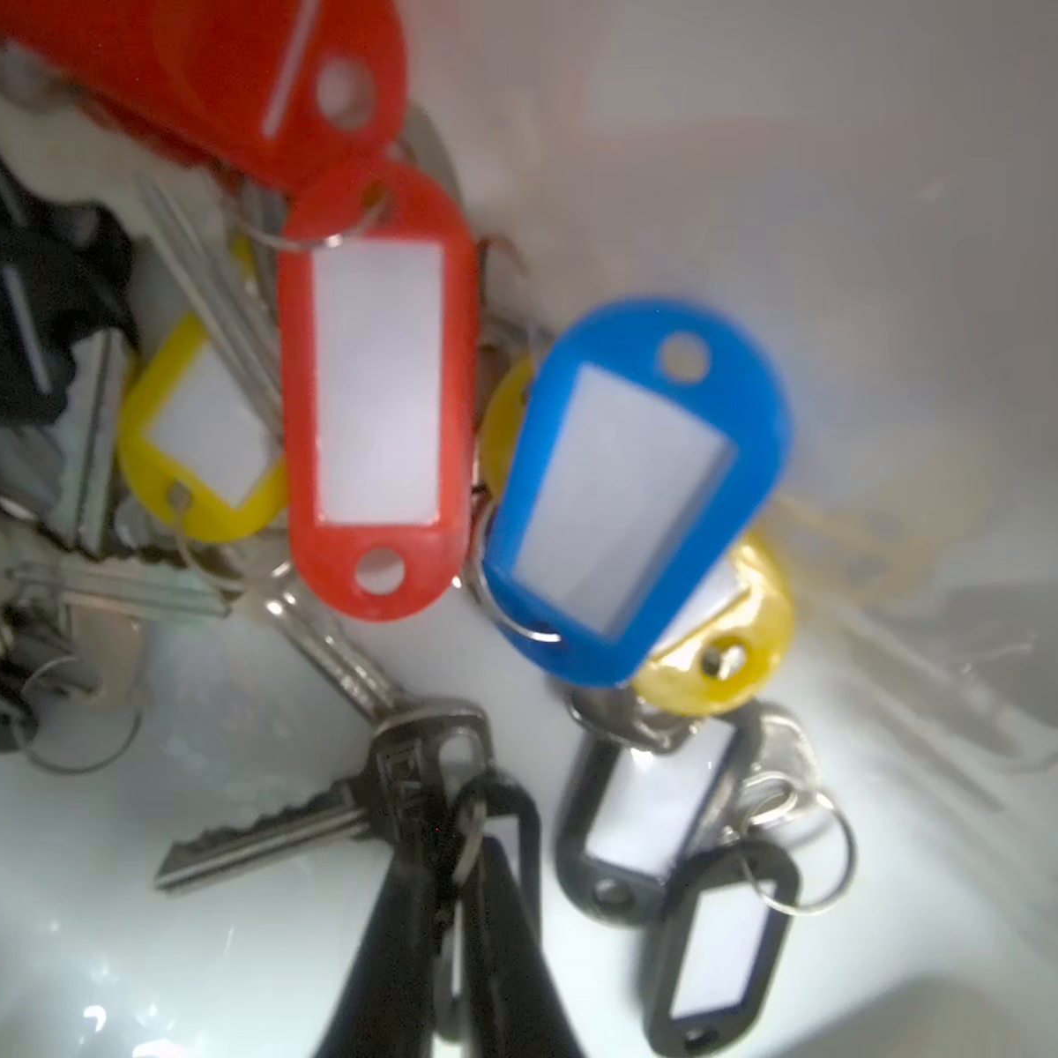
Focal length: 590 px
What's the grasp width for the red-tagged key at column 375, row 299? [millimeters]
21
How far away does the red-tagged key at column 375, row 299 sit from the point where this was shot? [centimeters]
6.2
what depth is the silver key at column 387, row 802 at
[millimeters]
91
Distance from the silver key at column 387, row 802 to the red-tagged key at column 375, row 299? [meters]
0.069
